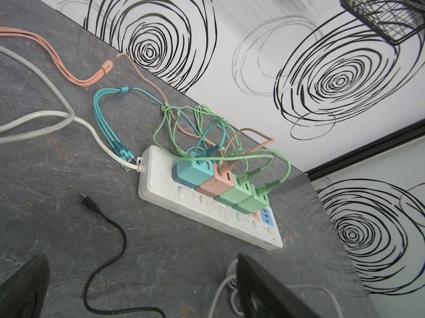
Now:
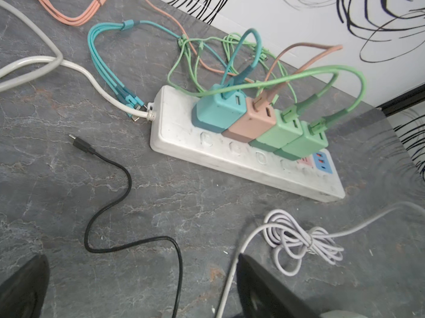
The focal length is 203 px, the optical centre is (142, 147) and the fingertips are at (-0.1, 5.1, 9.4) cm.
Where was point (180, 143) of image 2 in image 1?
[163, 194]
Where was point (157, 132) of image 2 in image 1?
[146, 183]
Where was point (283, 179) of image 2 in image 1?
[239, 229]
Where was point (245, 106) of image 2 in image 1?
[212, 170]
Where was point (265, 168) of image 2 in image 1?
[225, 219]
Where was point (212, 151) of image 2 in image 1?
[187, 203]
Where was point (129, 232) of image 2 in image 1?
[118, 270]
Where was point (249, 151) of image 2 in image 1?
[214, 204]
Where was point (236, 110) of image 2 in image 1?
[206, 173]
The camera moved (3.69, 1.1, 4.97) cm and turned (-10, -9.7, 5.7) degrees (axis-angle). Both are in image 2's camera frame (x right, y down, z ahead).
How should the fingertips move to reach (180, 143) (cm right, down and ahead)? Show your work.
In image 1: (163, 194)
Lens distortion: small
Without the rotation = (163, 194) rotated by (10, 9.7, -5.7) degrees = (201, 155)
Parallax in x = 201 - 180 = 21 px
Pixels from centre = 201 - 142 = 59 px
Depth = (focal length × move right - pixels from centre × move ahead) / parallax = (203 × 3.69 - 59 × 4.97) / 21 = (749.07 - 293.23) / 21 = 455.84 / 21 = 21.7 cm
Right of the camera = (x - centre x) × depth / focal length = (180 - 142) × 21.7 / 203 = 4.1 cm
Down from the camera = (y - centre y) × depth / focal length = (143 - 147) × 21.7 / 203 = -0.4 cm
Offset = (right, down, depth) - fingertips = (4.1, -0.4, 21.7) - (-0.1, 5.1, 9.4) = (4.2, -5.5, 12.3) cm
Between the fingers? no
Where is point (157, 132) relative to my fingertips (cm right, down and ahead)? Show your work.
In image 1: (146, 183)
Lens distortion: small
Without the rotation = (146, 183) rotated by (10, 9.7, -5.7) degrees = (182, 145)
Parallax in x = 182 - 157 = 25 px
Pixels from centre = 182 - 142 = 40 px
Depth = (focal length × move right - pixels from centre × move ahead) / parallax = (203 × 3.69 - 40 × 4.97) / 25 = (749.07 - 198.8) / 25 = 550.27 / 25 = 22.0 cm
Right of the camera = (x - centre x) × depth / focal length = (157 - 142) × 22.0 / 203 = 1.6 cm
Down from the camera = (y - centre y) × depth / focal length = (132 - 147) × 22.0 / 203 = -1.6 cm
Offset = (right, down, depth) - fingertips = (1.6, -1.6, 22.0) - (-0.1, 5.1, 9.4) = (1.7, -6.7, 12.6) cm
Between the fingers? no
